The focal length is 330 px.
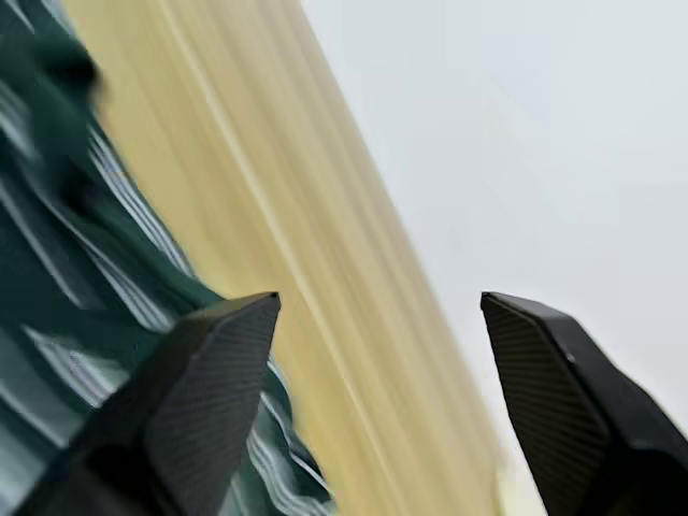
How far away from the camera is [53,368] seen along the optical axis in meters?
0.160

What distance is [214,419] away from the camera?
0.068 m

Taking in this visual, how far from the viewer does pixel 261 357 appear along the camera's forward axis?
91mm

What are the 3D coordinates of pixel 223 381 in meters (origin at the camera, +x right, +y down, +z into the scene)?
(-0.028, 0.023, 0.071)

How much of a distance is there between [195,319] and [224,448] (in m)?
0.029

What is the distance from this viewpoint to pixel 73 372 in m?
0.165

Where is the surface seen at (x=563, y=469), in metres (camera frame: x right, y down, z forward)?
(0.041, 0.037, 0.062)

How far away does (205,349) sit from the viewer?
0.211 ft

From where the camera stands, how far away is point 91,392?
0.167 meters

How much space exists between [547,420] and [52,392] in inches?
8.13

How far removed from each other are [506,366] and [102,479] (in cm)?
8.4

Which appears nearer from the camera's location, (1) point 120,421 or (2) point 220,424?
(1) point 120,421

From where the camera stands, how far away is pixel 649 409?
0.053 meters

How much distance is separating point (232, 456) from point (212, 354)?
0.093ft

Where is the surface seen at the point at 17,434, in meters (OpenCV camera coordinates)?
(-0.147, 0.070, 0.141)

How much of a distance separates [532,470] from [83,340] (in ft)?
0.678

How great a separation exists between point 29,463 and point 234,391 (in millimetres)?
142

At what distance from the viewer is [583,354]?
0.201 feet

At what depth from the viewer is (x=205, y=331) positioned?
0.067 meters

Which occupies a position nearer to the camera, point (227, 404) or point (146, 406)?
point (146, 406)
